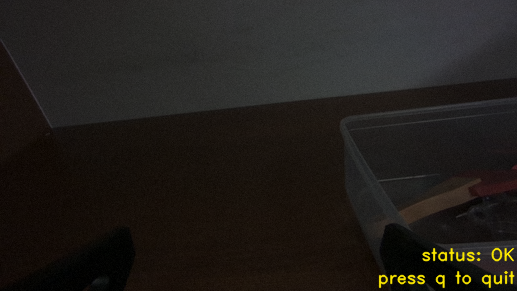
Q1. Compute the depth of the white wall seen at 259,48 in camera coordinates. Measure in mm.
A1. Around 555 mm

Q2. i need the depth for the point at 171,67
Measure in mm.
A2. Around 574 mm

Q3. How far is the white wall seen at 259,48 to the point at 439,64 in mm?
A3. Around 398 mm

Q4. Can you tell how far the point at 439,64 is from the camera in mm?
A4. Around 570 mm

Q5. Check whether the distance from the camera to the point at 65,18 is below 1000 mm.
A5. Yes

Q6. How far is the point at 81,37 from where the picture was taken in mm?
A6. Around 546 mm

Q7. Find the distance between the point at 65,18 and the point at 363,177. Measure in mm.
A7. Around 639 mm

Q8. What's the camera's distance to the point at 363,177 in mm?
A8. Around 229 mm

